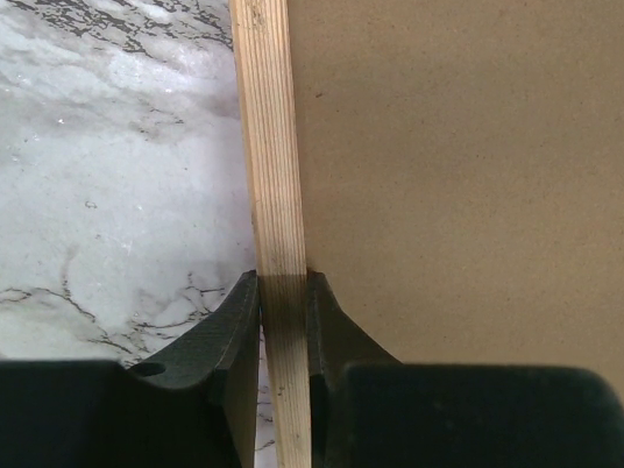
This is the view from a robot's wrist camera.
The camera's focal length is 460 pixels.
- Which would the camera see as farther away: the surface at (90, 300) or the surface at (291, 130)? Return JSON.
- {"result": "surface at (90, 300)"}
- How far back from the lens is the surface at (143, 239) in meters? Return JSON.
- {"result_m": 0.151}
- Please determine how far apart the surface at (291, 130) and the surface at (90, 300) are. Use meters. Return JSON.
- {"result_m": 0.090}
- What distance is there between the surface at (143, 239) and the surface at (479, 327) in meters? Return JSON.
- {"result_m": 0.124}
